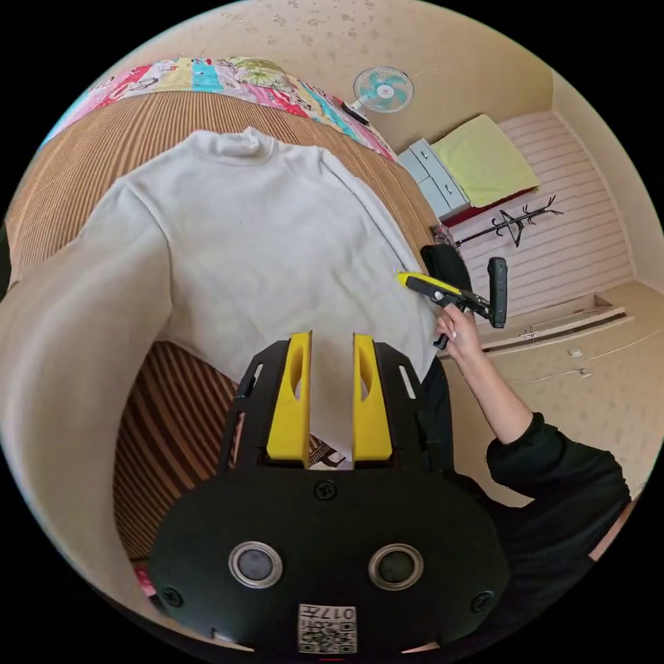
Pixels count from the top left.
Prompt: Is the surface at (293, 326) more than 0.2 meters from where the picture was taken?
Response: yes

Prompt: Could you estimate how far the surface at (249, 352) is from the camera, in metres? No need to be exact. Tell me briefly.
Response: About 0.31 meters.

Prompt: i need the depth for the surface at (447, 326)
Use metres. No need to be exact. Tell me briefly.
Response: 0.60 meters.

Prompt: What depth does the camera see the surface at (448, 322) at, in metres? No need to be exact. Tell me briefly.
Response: 0.59 meters, roughly.

